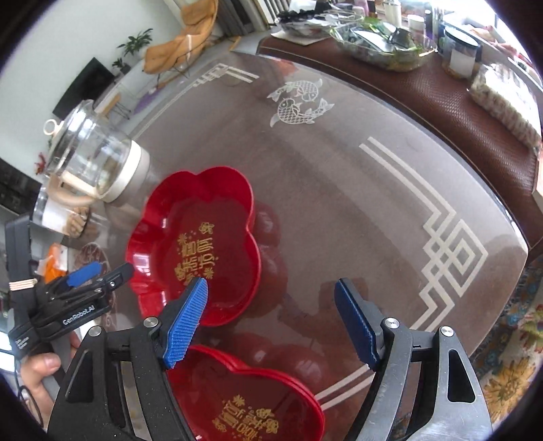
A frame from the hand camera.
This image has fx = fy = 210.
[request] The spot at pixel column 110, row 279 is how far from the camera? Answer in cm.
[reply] 14.9
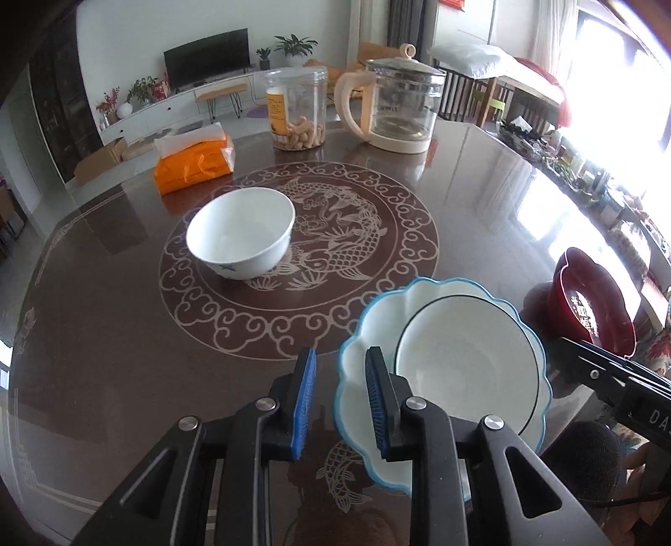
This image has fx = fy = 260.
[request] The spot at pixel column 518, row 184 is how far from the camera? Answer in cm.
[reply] 42.3
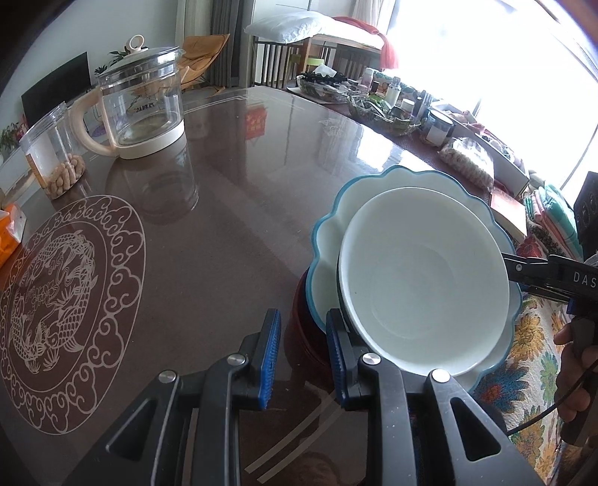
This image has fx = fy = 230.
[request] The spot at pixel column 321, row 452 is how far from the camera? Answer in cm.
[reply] 13.0
